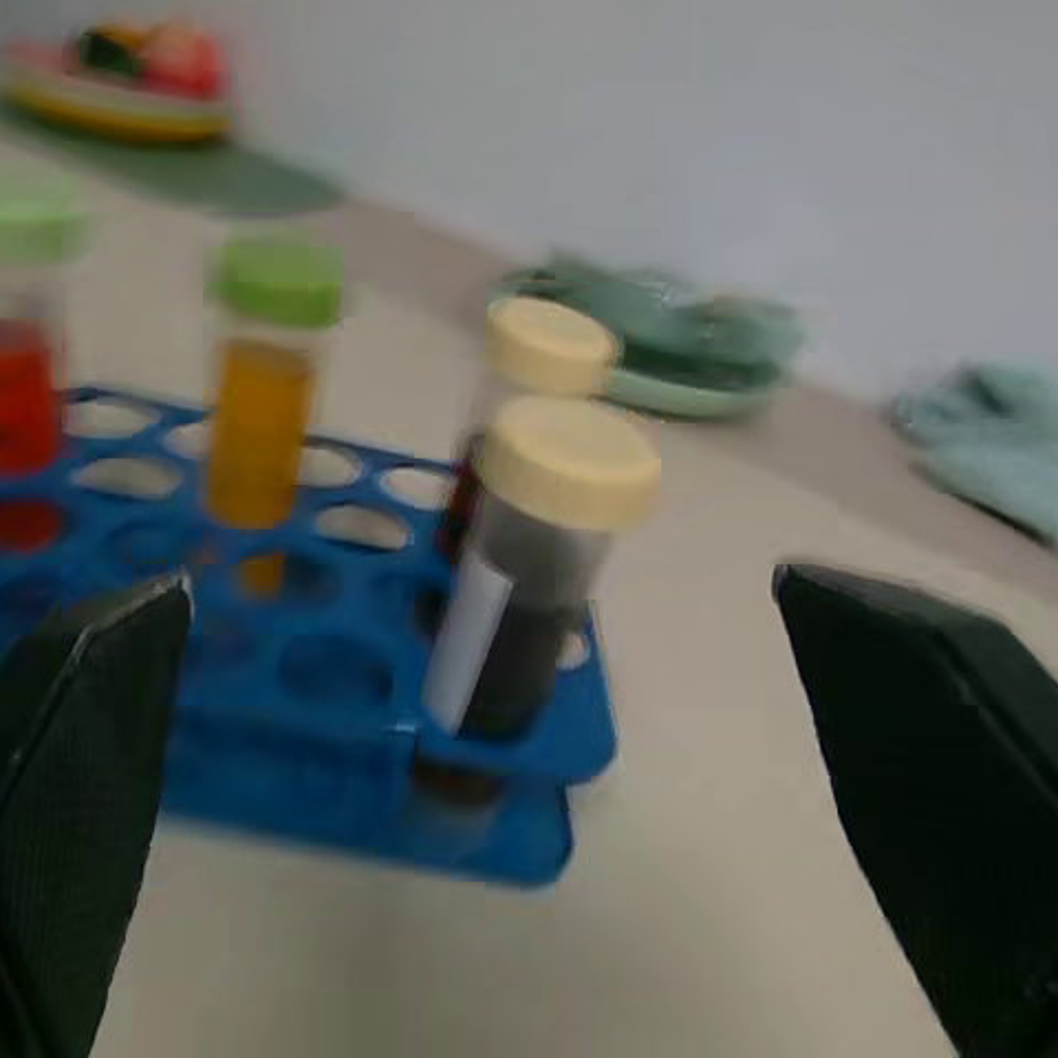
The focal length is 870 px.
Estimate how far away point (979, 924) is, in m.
0.066
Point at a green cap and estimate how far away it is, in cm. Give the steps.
Position in the image: (274, 281)
Edge pixels: (212, 276), (342, 287)
Size in the image = sqrt((342 - 212)^2 + (287 - 276)^2) = 130 px
Actual size: about 3.1 cm
Depth = focal length * actual size / size in the image = 870 * 3.1 / 130 = 20.7 cm
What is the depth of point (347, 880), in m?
0.213
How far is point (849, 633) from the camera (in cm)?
8.4
